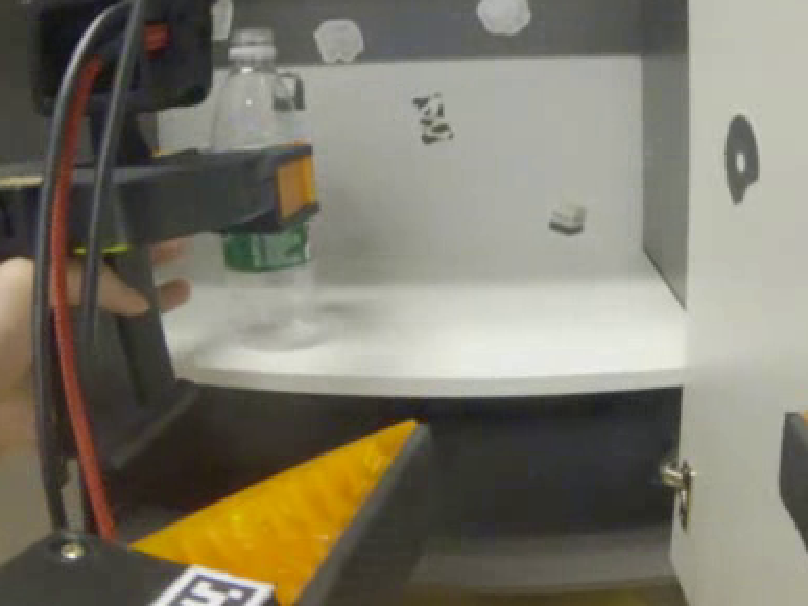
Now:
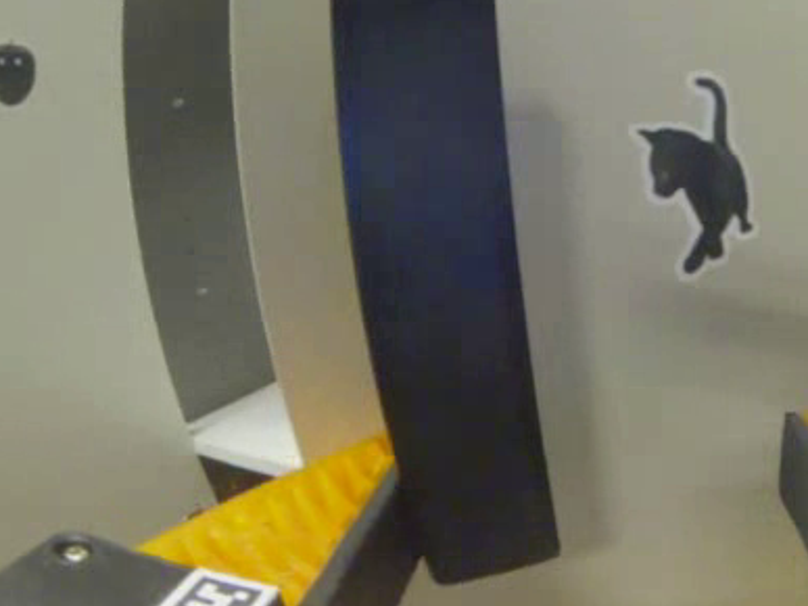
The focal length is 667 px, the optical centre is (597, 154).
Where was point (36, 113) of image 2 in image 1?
out of view
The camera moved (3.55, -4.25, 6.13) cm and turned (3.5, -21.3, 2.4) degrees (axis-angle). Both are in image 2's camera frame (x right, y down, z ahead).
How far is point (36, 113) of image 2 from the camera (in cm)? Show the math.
Match in image 1: out of view, so can't triangulate
Depth by eye ≈ 29.2 cm
